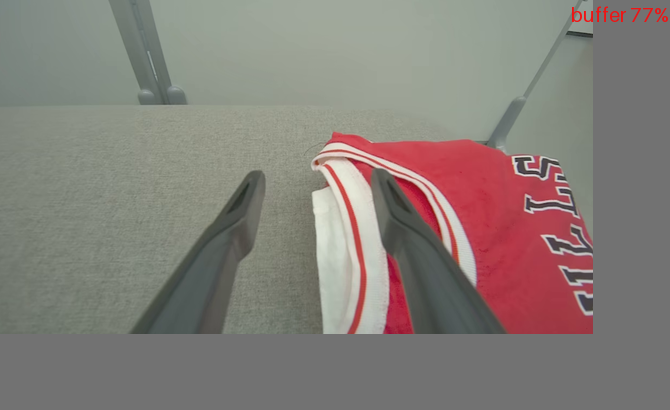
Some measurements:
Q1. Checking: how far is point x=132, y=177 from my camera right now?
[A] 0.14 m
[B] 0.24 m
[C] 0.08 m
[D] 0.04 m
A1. B

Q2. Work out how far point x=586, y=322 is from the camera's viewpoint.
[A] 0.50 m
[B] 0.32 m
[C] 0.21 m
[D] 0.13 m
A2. D

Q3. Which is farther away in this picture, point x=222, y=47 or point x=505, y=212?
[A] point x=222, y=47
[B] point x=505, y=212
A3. A

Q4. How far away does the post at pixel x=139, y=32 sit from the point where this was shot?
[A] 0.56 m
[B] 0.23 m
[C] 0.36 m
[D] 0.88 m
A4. A

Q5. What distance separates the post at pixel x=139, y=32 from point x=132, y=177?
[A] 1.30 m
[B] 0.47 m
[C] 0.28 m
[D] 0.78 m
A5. B

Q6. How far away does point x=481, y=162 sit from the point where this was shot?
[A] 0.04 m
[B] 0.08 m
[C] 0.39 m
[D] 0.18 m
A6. D

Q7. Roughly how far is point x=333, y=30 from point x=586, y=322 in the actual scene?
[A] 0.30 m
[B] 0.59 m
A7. B

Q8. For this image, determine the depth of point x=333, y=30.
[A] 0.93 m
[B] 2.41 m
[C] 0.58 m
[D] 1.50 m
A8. C

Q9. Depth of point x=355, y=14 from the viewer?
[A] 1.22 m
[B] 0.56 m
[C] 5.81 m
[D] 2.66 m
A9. B

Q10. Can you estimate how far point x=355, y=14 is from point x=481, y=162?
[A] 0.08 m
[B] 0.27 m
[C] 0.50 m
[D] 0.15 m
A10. C

